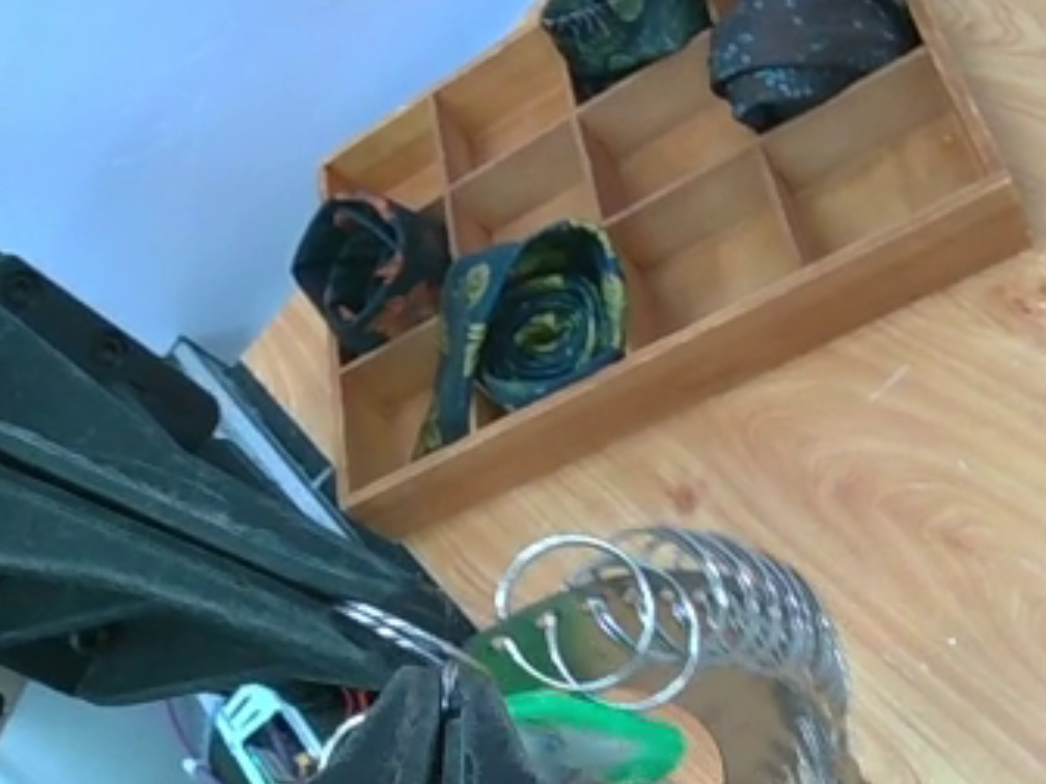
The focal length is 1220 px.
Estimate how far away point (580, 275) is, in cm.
58.8
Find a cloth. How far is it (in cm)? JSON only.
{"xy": [530, 318], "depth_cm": 60.8}
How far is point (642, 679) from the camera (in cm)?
18.3
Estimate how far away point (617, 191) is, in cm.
64.6
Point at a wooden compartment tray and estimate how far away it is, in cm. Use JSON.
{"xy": [767, 244], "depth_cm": 59.0}
